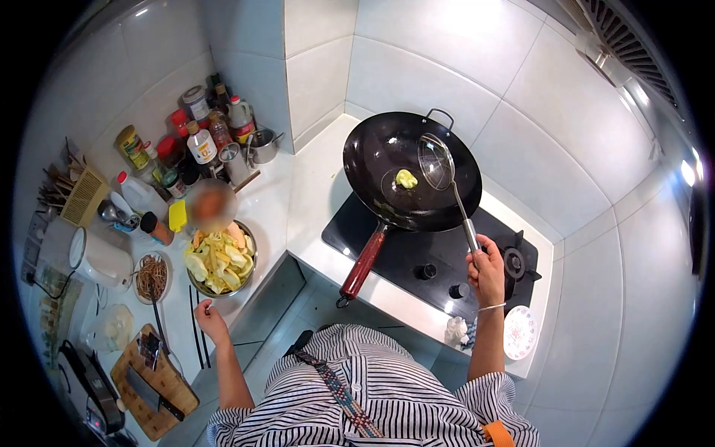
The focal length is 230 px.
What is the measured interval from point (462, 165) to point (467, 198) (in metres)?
0.131

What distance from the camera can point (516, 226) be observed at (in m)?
0.761

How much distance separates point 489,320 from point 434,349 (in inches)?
42.32

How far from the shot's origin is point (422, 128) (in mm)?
686

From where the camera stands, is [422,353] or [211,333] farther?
[422,353]

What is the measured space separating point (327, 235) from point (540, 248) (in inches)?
34.36

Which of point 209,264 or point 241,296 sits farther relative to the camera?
point 241,296

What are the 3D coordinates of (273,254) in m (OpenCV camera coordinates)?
(-0.240, 0.087, 0.603)

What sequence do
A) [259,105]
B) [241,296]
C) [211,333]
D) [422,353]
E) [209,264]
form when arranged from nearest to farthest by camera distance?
[211,333], [209,264], [241,296], [259,105], [422,353]

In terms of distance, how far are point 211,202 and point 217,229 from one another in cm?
12.4

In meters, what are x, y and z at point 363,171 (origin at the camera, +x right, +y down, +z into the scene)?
(0.010, -0.128, 0.547)

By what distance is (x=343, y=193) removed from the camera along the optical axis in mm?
751

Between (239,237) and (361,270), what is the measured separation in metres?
0.326

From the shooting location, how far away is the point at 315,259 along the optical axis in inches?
24.09

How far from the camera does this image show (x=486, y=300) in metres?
0.329

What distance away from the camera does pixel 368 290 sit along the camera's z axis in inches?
22.87

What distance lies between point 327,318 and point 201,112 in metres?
1.216

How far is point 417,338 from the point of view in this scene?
1174 millimetres

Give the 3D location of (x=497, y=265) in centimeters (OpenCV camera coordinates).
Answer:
(24.3, 7.4, 34.3)

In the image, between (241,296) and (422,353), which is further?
(422,353)

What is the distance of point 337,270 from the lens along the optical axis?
60.5cm

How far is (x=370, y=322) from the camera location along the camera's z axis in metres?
1.208

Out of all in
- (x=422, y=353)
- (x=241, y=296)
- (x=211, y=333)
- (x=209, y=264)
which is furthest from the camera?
(x=422, y=353)
